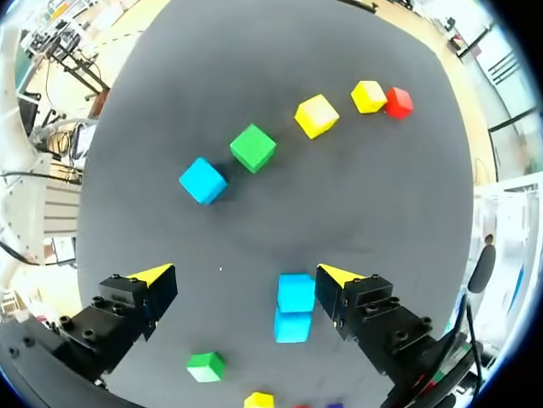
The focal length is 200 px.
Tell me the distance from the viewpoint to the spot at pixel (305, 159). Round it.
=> 19 cm
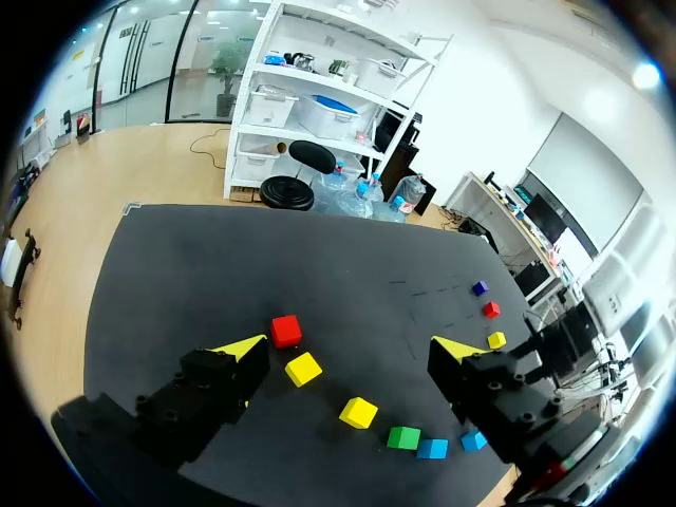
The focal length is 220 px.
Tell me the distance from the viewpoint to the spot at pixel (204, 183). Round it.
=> 142 cm
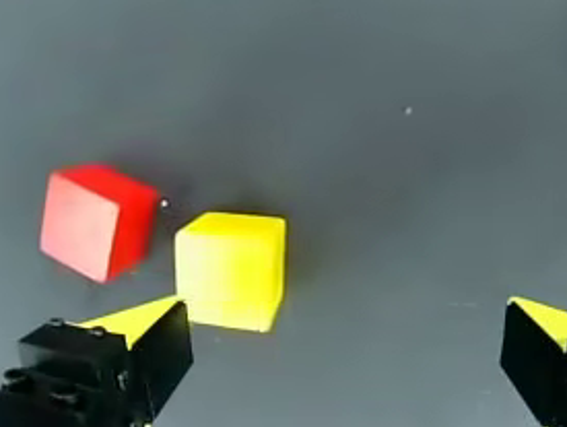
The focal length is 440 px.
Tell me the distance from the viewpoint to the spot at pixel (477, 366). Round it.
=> 16 cm
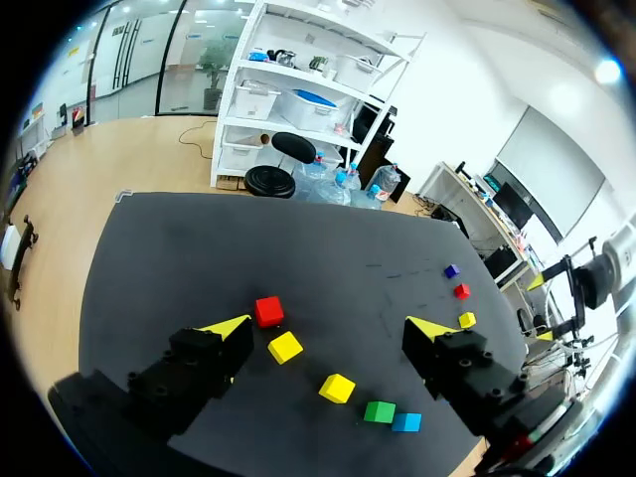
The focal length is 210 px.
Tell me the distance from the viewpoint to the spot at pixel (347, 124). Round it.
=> 176 cm
